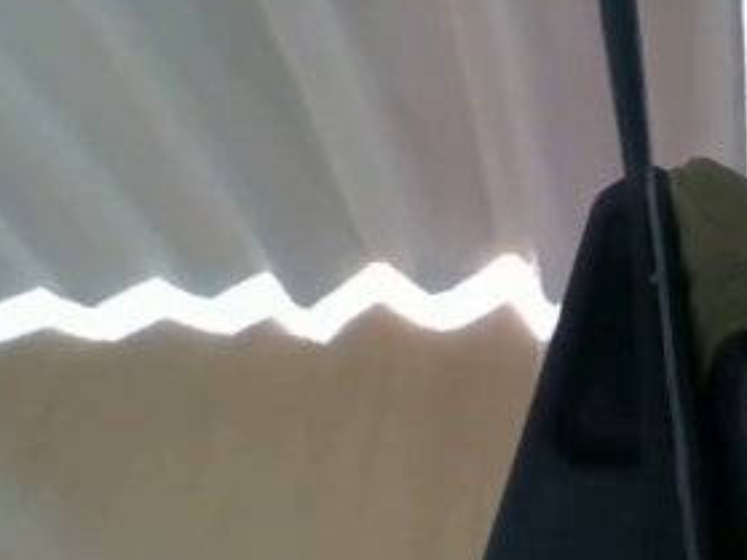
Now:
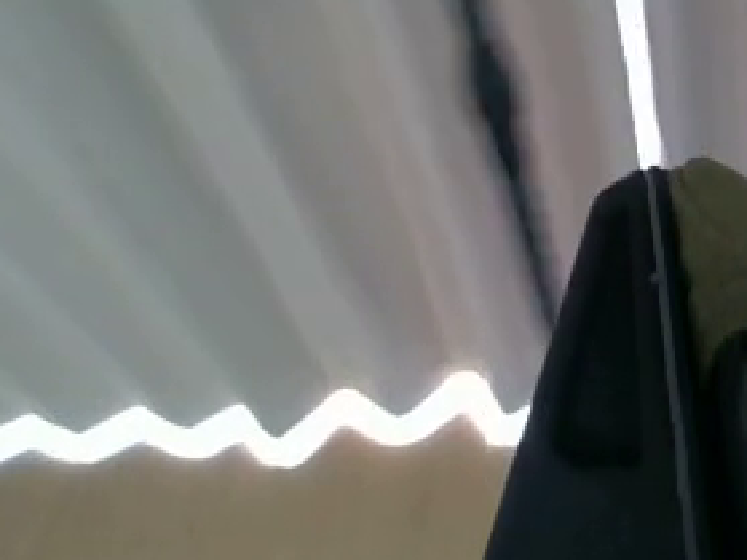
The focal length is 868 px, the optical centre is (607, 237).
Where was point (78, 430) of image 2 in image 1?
[91, 304]
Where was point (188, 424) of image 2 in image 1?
[212, 294]
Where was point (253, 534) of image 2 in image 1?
[269, 422]
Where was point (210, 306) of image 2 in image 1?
[237, 156]
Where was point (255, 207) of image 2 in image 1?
[291, 29]
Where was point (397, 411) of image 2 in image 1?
[435, 289]
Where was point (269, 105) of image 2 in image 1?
out of view
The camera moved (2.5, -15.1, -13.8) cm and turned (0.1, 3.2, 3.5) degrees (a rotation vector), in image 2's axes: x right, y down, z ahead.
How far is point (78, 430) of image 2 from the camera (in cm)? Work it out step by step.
In image 1: (91, 304)
Lens distortion: small
Without the rotation = (91, 304) rotated by (-0.1, -3.2, -3.5) degrees = (28, 342)
Shift in y = 342 - 430 = -88 px
Pixels from centre = 342 - 237 = 105 px
Depth = (focal length × move down - pixels from centre × move ahead) / shift = (868 × (-15.1) - 105 × (-13.8)) / (-88) = (-13106.8 - (-1449)) / (-88) = -11657.8 / (-88) = 132.5 cm
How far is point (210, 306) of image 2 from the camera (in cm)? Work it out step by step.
In image 1: (237, 156)
Lens distortion: small
Without the rotation = (237, 156) rotated by (-0.1, -3.2, -3.5) degrees = (174, 180)
Shift in y = 180 - 306 = -126 px
Pixels from centre = 180 - 237 = -57 px
Depth = (focal length × move down - pixels from centre × move ahead) / shift = (868 × (-15.1) - (-57) × (-13.8)) / (-126) = (-13106.8 - 786.6) / (-126) = -13893.4 / (-126) = 110.3 cm
